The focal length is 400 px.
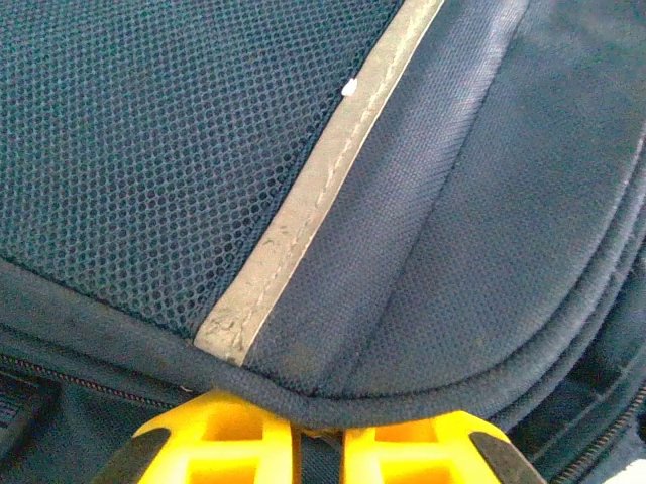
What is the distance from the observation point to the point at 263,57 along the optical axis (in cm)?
9.3

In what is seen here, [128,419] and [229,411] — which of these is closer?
[229,411]

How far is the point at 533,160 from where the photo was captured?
4.05 inches

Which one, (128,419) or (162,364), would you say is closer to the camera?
(162,364)

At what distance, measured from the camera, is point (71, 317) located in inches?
3.05

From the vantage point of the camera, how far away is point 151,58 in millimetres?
91

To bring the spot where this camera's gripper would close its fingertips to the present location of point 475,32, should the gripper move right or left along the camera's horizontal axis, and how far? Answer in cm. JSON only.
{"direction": "right", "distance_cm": 3.9}

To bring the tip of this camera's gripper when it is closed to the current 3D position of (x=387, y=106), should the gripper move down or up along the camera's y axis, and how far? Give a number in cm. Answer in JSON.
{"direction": "up", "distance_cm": 6.5}

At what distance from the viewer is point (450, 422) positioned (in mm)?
66

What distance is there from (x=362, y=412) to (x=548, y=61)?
105 millimetres

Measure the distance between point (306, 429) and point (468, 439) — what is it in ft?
0.088

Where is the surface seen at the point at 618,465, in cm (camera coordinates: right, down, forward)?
(8.5, 6.2, 11.1)

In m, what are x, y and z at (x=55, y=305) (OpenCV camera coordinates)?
(-0.052, 0.012, 0.078)

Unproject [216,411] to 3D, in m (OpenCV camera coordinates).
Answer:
(-0.018, 0.030, 0.070)

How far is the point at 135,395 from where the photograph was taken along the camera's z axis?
85 millimetres

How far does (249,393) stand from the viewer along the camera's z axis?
76 millimetres

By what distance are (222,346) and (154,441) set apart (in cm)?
1.9

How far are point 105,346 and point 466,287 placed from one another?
7.6 cm

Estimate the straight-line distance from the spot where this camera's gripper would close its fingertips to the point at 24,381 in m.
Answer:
0.078

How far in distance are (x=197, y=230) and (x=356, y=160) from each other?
37 mm

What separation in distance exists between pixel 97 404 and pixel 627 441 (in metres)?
0.145

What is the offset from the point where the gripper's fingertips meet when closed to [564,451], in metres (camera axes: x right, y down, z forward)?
(0.067, 0.022, 0.013)

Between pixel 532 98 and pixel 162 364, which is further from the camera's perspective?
pixel 532 98

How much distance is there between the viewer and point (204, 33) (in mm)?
94

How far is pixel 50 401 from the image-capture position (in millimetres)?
104
